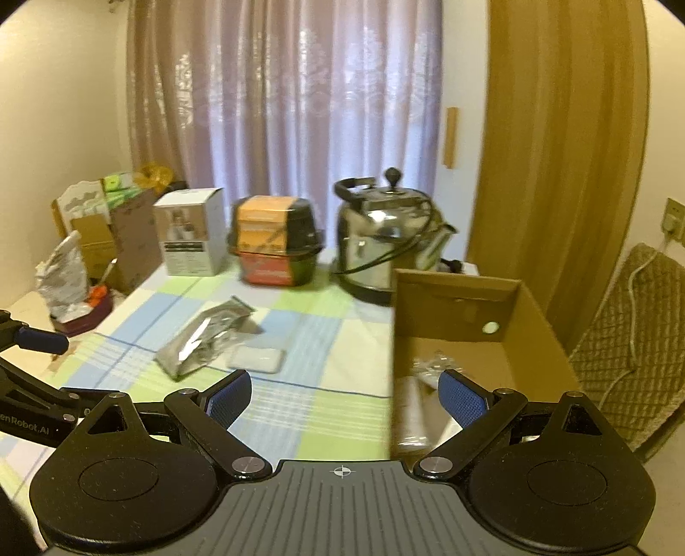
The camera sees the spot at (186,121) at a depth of 1453 millimeters.
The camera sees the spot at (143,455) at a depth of 52 millimeters.
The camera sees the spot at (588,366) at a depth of 697 millimeters.
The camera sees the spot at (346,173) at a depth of 1557 millimeters.
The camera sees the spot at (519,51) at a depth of 482 millimeters.
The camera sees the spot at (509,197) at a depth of 682 millimeters.
